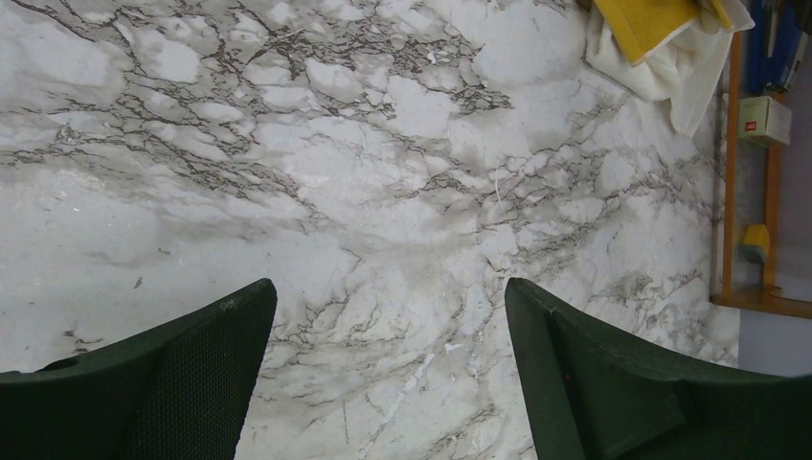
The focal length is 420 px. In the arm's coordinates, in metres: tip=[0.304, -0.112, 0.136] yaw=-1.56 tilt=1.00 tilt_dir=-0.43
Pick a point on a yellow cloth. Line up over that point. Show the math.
Yellow cloth: pixel (646, 21)
Where the gripper would land: (280, 263)
Offset right in the image ≈ 0.328 m
Offset up in the image ≈ 0.217 m
Image right, in the arm's axes = (cos(yaw), sin(yaw)) = (cos(-1.56), sin(-1.56)) = (0.011, -1.000)
Image up, in the arm's axes = (-sin(yaw), cos(yaw)) = (1.000, 0.011)
Move = offset right · image right + offset up · image up = 0.328 · (0.011, -1.000) + 0.217 · (1.000, 0.011) = (0.221, -0.326) m
Goal = tip + move = (0.304, -0.112) + (0.221, -0.326) = (0.525, -0.438) m
Distance to move = √(0.221² + (-0.326)²) = 0.394 m
Lined up before the move (within 0.02 m)? 0.394 ≥ 0.02, so no
